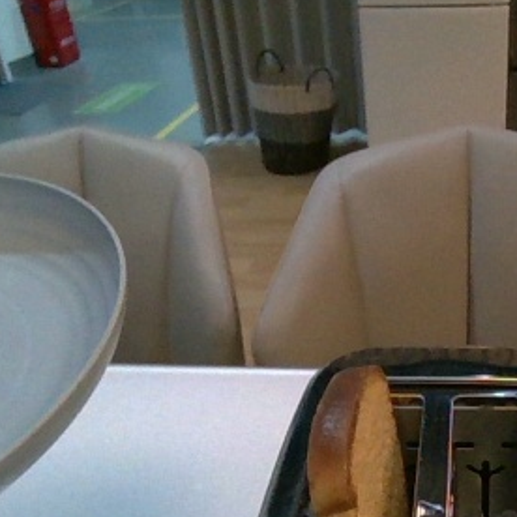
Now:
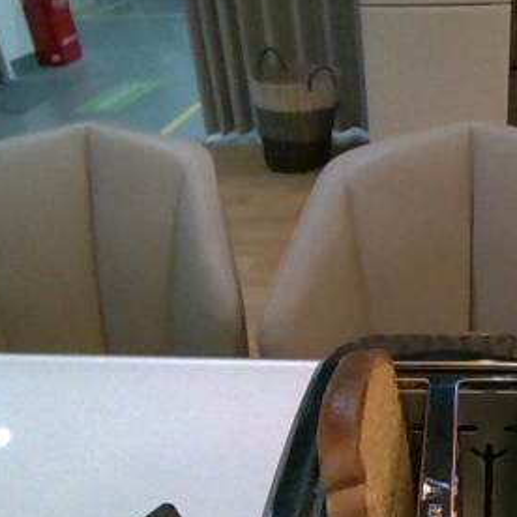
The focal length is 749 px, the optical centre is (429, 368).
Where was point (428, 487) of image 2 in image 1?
[422, 510]
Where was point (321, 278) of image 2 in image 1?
[317, 284]
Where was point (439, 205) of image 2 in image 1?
[436, 210]
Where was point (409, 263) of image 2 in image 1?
[406, 269]
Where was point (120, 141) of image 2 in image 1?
[114, 146]
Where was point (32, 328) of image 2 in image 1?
hidden
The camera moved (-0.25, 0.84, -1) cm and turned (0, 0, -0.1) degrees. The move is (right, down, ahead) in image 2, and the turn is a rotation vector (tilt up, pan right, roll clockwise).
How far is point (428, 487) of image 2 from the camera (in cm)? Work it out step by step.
Match in image 1: (422, 510)
Lens distortion: small
With the camera's turn undone = (422, 510) rotated by (0, 0, 0.1) degrees = (422, 510)
Parallax in y = 510 - 487 = 23 px
Pixels from centre = 510 - 368 = 142 px
Depth = (focal length · move down - pixels from centre · move ahead) / parallax = (749 · 0.84 - 142 · (-1)) / 23 = (629.16 - (-142)) / 23 = 771.16 / 23 = 33.5 cm
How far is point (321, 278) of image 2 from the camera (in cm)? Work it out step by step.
Match in image 1: (317, 284)
Lens distortion: small
With the camera's turn undone = (317, 284) rotated by (0, 0, 0.1) degrees = (317, 284)
Parallax in y = 284 - 278 = 6 px, too small to triangulate
Depth ≈ 85.6 cm
